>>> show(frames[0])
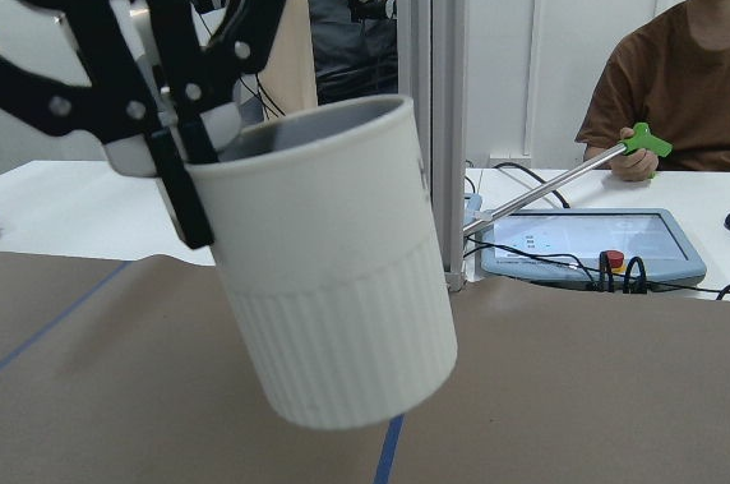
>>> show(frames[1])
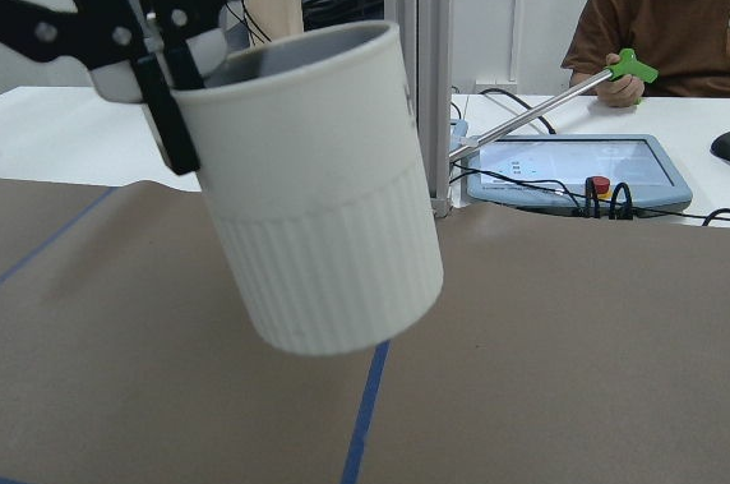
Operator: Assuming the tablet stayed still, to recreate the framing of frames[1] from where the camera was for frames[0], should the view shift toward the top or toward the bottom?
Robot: Toward the bottom.
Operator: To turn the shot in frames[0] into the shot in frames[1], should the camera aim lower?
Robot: Yes.
